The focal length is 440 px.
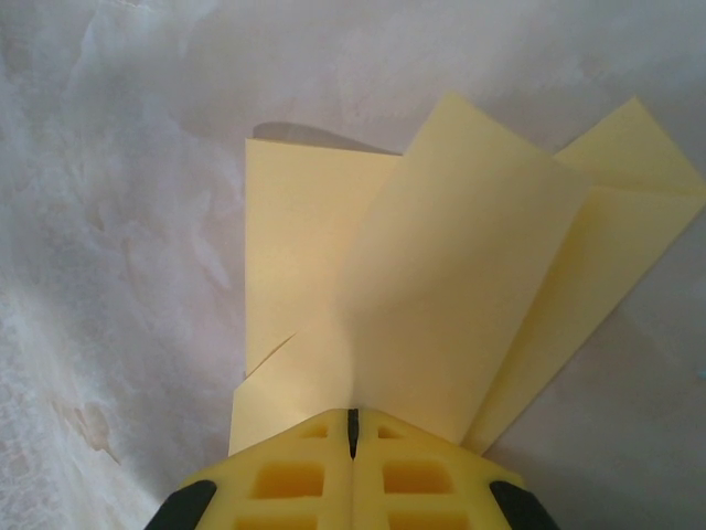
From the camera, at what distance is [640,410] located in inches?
2.39

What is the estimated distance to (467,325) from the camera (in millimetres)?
72

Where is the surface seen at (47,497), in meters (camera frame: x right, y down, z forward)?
(-0.209, 0.156, 0.294)

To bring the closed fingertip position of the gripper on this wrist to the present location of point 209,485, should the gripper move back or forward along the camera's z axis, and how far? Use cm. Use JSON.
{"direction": "back", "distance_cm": 3.1}

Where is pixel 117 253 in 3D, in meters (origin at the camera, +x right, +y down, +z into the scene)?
(-0.082, -0.006, 0.150)

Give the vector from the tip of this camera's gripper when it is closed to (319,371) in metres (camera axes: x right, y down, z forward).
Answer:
(-0.008, -0.013, 0.004)

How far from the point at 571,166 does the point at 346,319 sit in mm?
49

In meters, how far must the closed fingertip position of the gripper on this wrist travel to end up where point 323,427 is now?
0.014

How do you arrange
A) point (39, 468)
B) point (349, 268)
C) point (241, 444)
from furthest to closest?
point (39, 468), point (241, 444), point (349, 268)

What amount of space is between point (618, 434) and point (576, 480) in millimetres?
11

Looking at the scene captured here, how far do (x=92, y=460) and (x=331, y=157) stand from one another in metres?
0.220

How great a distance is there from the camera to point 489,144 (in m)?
0.065

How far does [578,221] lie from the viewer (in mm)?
60

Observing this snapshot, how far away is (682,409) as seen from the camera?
57mm

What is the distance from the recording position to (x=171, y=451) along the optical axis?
0.516 feet

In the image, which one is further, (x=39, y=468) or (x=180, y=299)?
(x=39, y=468)

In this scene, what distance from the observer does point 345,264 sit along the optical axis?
86mm

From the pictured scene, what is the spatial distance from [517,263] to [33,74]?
0.618 ft

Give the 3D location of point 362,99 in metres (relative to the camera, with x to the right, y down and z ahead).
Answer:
(0.002, -0.030, 0.077)

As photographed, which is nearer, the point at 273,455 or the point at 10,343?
the point at 273,455

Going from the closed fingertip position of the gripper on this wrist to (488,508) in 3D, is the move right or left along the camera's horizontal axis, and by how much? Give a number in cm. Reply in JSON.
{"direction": "right", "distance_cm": 1.7}

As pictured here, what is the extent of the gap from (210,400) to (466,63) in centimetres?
11.5

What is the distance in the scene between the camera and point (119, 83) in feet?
0.413

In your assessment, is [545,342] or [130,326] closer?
[545,342]

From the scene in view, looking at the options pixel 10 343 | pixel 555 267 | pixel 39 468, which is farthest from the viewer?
pixel 39 468

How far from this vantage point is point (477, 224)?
0.221 ft
